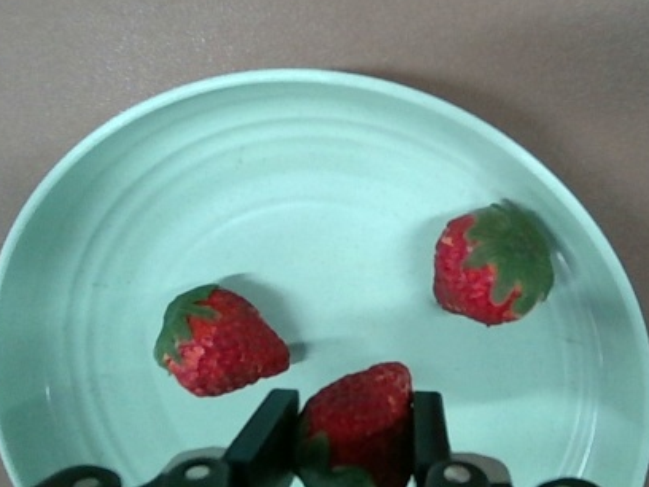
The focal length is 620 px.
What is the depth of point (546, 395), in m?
0.19
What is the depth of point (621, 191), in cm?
18.1
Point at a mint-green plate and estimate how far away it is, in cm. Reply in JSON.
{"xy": [306, 188], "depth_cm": 18.5}
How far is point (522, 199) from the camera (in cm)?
16.9
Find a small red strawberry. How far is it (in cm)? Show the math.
Pixel: (217, 344)
Edges: (172, 301), (253, 382)
Size in pixels = sqrt((253 - 172)^2 + (382 - 301)^2) = 115 px
Real size: about 3.4 cm
Distance from the camera = focal length * real size / size in pixels = 620 * 3.4 / 115 = 18.3 cm
